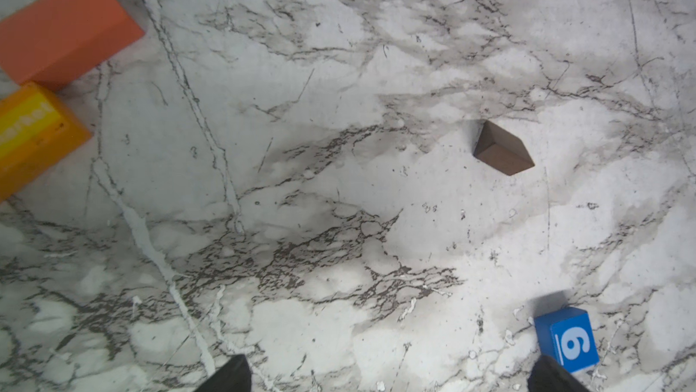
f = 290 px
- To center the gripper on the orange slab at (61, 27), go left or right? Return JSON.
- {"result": "left"}
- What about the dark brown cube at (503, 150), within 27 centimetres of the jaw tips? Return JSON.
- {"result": true}
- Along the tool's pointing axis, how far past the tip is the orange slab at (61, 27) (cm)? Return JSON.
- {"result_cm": 10.9}
